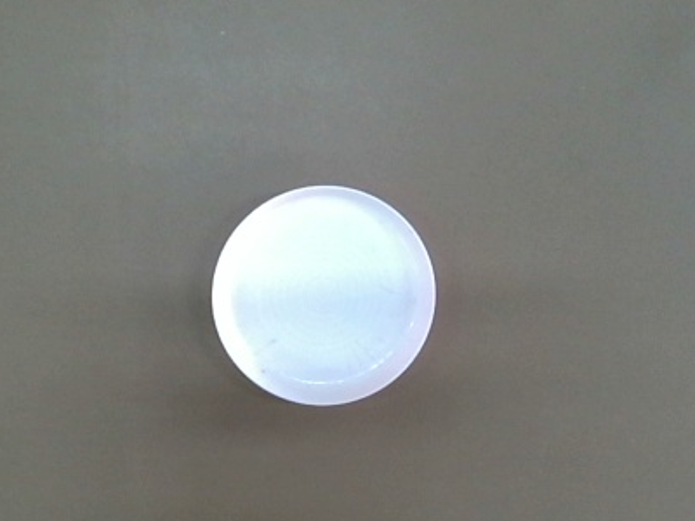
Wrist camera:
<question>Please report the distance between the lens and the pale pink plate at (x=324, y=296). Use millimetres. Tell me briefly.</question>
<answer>The distance between the lens and the pale pink plate at (x=324, y=296) is 568 millimetres.</answer>
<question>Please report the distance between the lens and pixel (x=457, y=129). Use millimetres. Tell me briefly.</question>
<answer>The distance between the lens and pixel (x=457, y=129) is 572 millimetres.</answer>
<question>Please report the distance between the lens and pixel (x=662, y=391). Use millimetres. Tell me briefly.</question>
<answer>The distance between the lens and pixel (x=662, y=391) is 612 millimetres.</answer>
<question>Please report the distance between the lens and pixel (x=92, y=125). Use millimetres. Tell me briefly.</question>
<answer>The distance between the lens and pixel (x=92, y=125) is 542 millimetres.</answer>
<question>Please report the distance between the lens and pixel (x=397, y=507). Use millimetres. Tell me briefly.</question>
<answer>The distance between the lens and pixel (x=397, y=507) is 601 millimetres.</answer>
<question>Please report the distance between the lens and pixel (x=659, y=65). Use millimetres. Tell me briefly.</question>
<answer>The distance between the lens and pixel (x=659, y=65) is 582 millimetres.</answer>
